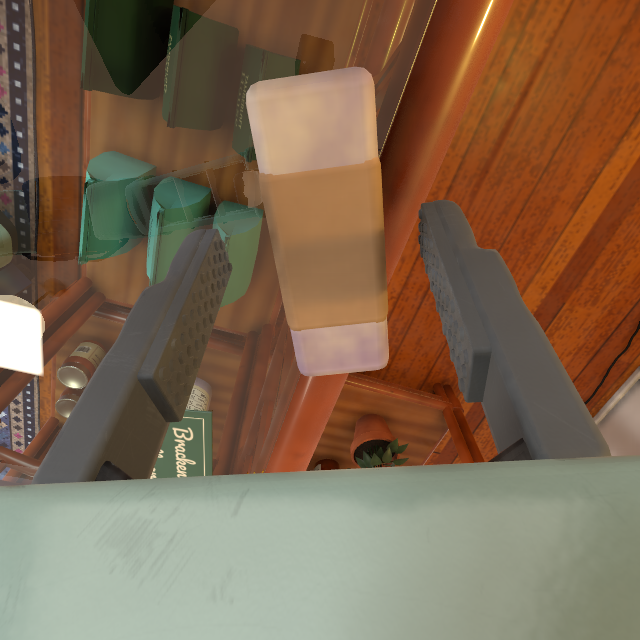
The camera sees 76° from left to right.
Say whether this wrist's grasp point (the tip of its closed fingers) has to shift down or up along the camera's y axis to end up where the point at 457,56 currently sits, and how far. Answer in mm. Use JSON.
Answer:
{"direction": "up", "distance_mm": 60}

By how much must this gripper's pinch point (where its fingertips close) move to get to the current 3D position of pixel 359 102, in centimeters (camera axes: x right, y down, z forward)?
(0.9, -1.9, -4.0)

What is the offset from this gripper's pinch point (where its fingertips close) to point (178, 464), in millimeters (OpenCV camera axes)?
(-83, 114, 108)

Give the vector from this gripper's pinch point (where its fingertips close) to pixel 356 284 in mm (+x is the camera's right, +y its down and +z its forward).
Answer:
(10, 20, -17)

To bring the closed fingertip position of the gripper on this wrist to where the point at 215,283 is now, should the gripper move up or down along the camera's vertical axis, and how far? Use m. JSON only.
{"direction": "down", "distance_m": 0.019}

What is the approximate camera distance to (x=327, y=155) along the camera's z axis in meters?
0.10

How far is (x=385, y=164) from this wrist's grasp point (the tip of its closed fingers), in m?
0.05

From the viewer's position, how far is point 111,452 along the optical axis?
0.07 m

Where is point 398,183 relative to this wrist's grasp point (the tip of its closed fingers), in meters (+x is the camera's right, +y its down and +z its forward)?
(0.030, -0.024, 0.028)

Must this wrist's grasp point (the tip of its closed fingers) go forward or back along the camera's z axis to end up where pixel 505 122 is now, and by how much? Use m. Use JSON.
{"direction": "forward", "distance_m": 0.667}

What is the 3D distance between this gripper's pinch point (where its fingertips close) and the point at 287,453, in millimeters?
152

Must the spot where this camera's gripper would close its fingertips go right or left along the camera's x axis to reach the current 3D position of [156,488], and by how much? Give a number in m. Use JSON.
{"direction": "left", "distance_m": 0.018}

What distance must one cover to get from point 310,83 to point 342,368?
79 mm

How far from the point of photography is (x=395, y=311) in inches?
39.98

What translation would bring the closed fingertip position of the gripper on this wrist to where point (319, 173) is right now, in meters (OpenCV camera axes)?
(0.000, -0.006, -0.032)

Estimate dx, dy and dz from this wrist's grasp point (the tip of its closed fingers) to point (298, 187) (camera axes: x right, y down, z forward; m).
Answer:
(-0.006, -0.003, -0.031)

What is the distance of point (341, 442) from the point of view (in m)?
1.11

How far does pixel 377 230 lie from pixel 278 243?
0.03 metres

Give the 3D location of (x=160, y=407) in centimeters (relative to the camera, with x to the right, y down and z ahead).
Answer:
(-3.4, 1.9, 8.7)

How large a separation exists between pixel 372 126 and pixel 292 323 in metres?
0.06
